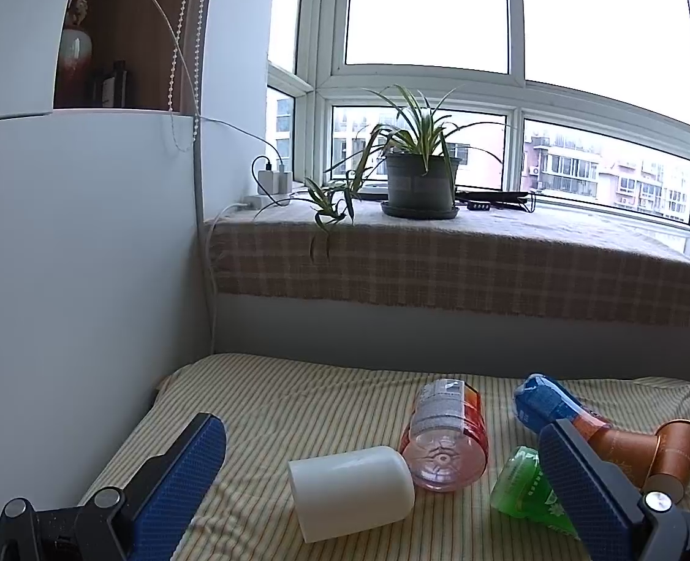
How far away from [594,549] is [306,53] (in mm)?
1425

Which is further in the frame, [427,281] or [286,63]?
[286,63]

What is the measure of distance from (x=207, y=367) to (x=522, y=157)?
3.961 ft

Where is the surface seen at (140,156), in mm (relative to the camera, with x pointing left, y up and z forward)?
(301, 185, 474)

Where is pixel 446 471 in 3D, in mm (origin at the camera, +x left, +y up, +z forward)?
(-90, -173, 303)

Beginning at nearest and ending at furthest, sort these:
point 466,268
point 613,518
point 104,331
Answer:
point 613,518 → point 104,331 → point 466,268

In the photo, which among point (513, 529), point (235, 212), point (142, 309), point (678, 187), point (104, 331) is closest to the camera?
point (513, 529)

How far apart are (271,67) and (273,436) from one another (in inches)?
34.06

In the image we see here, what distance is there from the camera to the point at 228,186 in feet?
2.380

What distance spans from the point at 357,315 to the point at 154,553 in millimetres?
579

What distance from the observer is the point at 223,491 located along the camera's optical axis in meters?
0.318

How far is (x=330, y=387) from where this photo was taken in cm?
49.9

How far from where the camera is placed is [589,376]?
57.9 cm

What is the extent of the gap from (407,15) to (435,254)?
107.2 cm

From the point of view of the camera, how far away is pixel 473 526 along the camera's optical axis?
273mm

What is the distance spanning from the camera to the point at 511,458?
28.2 cm

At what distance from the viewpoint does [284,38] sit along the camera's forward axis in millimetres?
1061

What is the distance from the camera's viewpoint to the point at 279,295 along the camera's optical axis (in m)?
0.655

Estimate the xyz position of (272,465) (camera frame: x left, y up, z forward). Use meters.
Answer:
(0.080, -0.193, 0.360)

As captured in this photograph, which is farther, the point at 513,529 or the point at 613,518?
the point at 513,529

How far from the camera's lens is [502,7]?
3.380ft

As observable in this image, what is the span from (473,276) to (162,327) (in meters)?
0.508

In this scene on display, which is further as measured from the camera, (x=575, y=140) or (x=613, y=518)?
(x=575, y=140)
